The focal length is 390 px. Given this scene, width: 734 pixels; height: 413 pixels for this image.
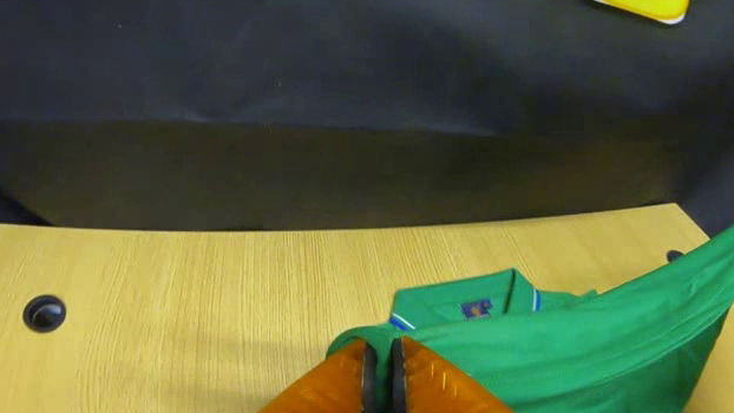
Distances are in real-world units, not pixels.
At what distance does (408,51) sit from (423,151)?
11.8 centimetres

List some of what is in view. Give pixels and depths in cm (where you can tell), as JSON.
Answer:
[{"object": "green polo shirt", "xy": [584, 351]}, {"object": "wooden table", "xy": [172, 334], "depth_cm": 32.2}, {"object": "collar", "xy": [466, 306], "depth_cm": 38.4}]

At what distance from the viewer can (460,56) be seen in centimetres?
27.5

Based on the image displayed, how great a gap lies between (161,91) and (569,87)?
36.5 cm

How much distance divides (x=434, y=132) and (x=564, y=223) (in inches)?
12.60

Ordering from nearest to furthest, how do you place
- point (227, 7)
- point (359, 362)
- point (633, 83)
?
point (359, 362) < point (227, 7) < point (633, 83)

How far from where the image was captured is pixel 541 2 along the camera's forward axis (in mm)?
243

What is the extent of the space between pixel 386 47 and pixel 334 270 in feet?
0.879

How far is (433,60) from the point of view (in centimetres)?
27.6

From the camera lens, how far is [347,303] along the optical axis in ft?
1.255

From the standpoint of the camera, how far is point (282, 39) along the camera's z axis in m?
0.245

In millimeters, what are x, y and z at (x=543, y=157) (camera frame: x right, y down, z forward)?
(196, -60, 385)

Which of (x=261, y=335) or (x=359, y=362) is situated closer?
(x=359, y=362)

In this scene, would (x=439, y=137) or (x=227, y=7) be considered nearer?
(x=227, y=7)

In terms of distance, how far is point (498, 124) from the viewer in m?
0.338

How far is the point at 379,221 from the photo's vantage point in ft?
1.404

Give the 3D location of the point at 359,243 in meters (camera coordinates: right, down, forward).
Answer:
(-0.009, 0.050, 0.444)

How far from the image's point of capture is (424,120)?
12.72 inches
